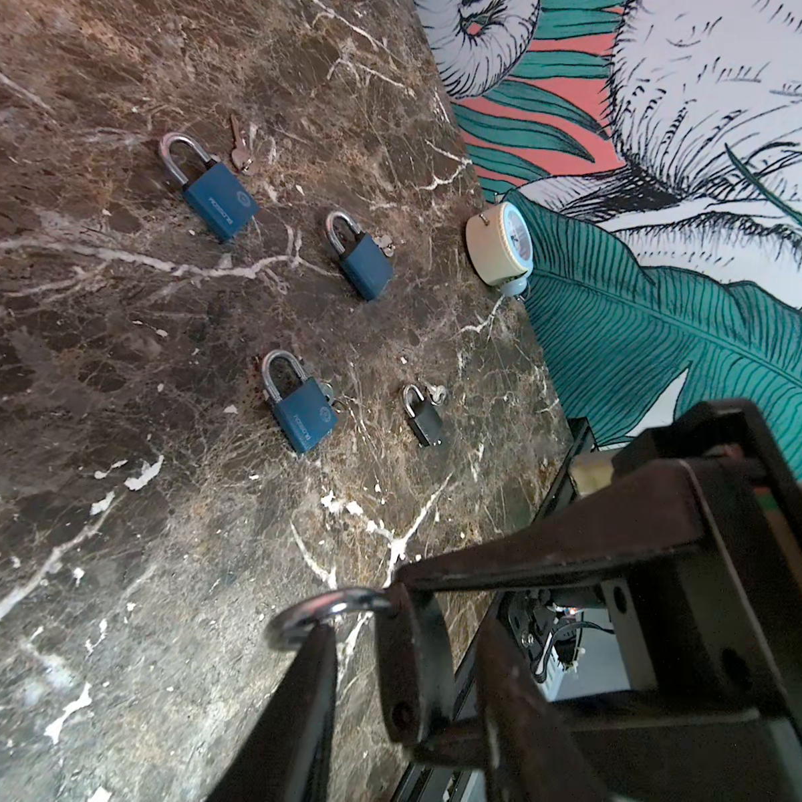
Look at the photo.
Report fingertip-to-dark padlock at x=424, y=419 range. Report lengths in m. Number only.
0.304

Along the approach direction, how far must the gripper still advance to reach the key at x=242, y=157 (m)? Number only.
0.293

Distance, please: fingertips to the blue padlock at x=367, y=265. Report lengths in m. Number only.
0.318

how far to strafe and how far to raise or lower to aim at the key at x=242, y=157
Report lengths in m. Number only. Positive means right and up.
[-0.107, +0.080]

